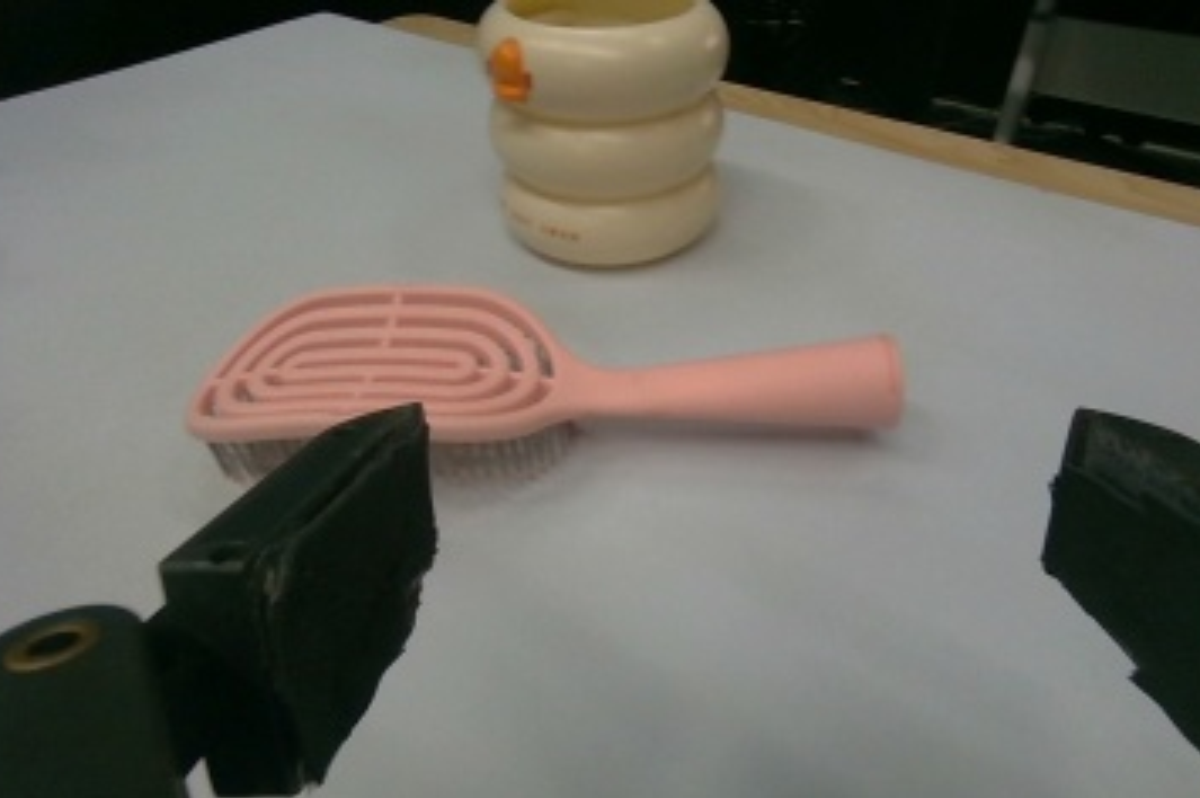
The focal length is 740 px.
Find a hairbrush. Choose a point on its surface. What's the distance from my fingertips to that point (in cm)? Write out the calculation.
Where the fingertips would meet: pixel (723, 447), depth: about 11.2 cm
Hairbrush: pixel (508, 380), depth: about 23.4 cm
Ahead = object depth - fingertip depth = 23.4 - 11.2 = 12.2 cm
Right of the fingertips: about -5.9 cm
Down from the fingertips: about -1.4 cm
Straight-line distance = sqrt(ahead^2 + right^2 + down^2) = sqrt(12.2^2 + (-5.9)^2 + (-1.4)^2) = 13.6 cm
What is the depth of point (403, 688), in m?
0.185
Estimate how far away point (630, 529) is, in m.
0.222
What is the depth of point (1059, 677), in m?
0.185
